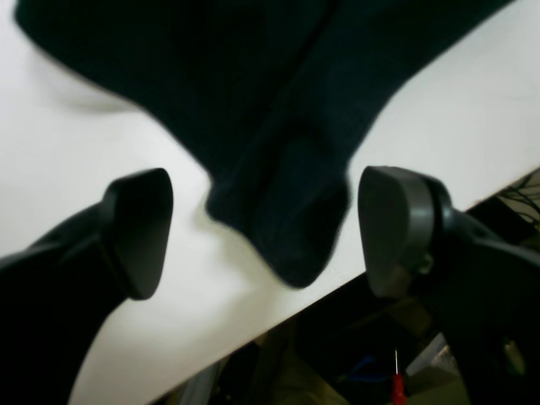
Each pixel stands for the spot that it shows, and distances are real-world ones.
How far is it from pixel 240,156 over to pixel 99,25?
Around 8.9 centimeters
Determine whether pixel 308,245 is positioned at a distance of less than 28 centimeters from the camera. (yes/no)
Yes
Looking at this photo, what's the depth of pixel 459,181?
Around 14.6 centimeters
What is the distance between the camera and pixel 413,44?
Around 12.4 centimeters
